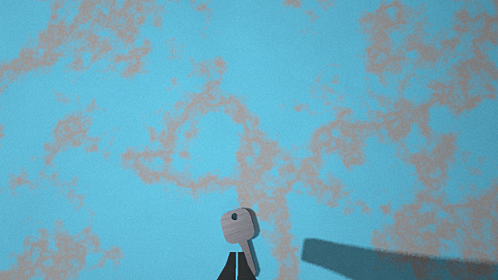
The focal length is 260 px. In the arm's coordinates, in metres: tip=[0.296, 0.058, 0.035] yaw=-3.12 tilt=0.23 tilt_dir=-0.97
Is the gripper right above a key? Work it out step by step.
Key: at (240, 232)
Spot straight below the gripper: (244, 245)
Gap right in the image ≈ -0.003 m
Gap up in the image ≈ 0.007 m
Image right, in the arm's axes = (cos(yaw), sin(yaw)) = (cos(-3.12), sin(-3.12)) = (-1.000, -0.022)
Image up, in the arm's axes = (-sin(yaw), cos(yaw)) = (0.022, -1.000)
Move = gap right × image right + gap up × image up = -0.003 × (-1.000, -0.022) + 0.007 × (0.022, -1.000) = (0.003, -0.007) m
Goal = tip + move = (0.296, 0.058) + (0.003, -0.007) = (0.299, 0.051) m
Distance to move = √(0.003² + (-0.007)²) = 0.008 m
Lined up (within 0.02 m)? 0.008 < 0.02, so yes
